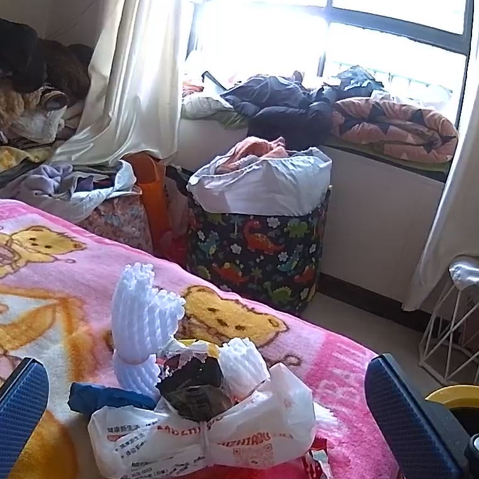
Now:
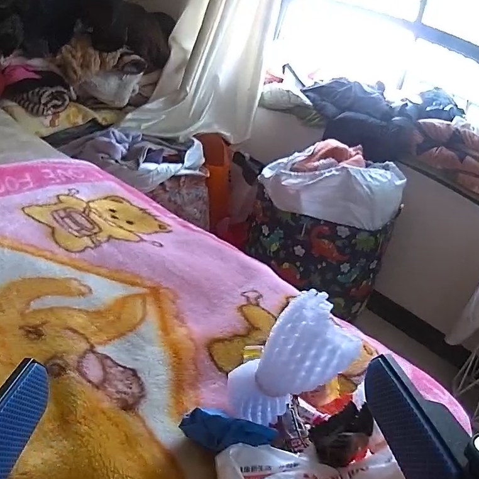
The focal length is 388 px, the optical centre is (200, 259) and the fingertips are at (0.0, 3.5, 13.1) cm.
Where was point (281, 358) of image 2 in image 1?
[118, 327]
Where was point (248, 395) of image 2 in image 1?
[120, 368]
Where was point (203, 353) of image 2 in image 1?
[101, 345]
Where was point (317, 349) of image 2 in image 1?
[138, 312]
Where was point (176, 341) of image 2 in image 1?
[76, 337]
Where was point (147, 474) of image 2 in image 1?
[43, 446]
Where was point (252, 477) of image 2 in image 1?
[115, 435]
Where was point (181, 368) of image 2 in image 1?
[79, 359]
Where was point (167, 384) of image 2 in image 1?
[66, 373]
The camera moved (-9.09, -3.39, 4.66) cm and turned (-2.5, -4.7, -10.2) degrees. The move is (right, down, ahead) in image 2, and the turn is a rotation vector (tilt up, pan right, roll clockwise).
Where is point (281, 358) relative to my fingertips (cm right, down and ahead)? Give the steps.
Same point in image 1: (118, 327)
Lens distortion: small
With the camera's turn undone = (118, 327) rotated by (2.5, 4.7, 10.2) degrees = (142, 296)
Parallax in x = 142 - 281 = -139 px
Pixels from centre = 142 - 200 = -58 px
Depth = (focal length * move right - pixels from centre * move ahead) / parallax = (388 * (-9.09) - (-58) * 4.66) / (-139) = (-3526.92 - (-270.28)) / (-139) = -3256.64 / (-139) = 23.4 cm
Right of the camera ≈ 5.1 cm
Down from the camera ≈ 6.2 cm
From the fingertips = (right, down, depth) - fingertips = (5.1, 6.2, 23.4) - (0.0, 3.5, 13.1) = (5.1, 2.7, 10.3) cm
Would closing now pinch that exact spot? no
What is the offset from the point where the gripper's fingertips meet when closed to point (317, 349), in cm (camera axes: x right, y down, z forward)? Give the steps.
Same point in image 1: (138, 312)
Lens distortion: small
With the camera's turn undone = (138, 312) rotated by (2.5, 4.7, 10.2) degrees = (164, 286)
Parallax in x = 164 - 317 = -153 px
Pixels from centre = 164 - 200 = -36 px
Depth = (focal length * move right - pixels from centre * move ahead) / parallax = (388 * (-9.09) - (-36) * 4.66) / (-153) = (-3526.92 - (-167.76)) / (-153) = -3359.16 / (-153) = 22.0 cm
Right of the camera ≈ 7.0 cm
Down from the camera ≈ 5.4 cm
From the fingertips = (right, down, depth) - fingertips = (7.0, 5.4, 22.0) - (0.0, 3.5, 13.1) = (7.0, 1.9, 8.9) cm
Would closing now pinch that exact spot? no
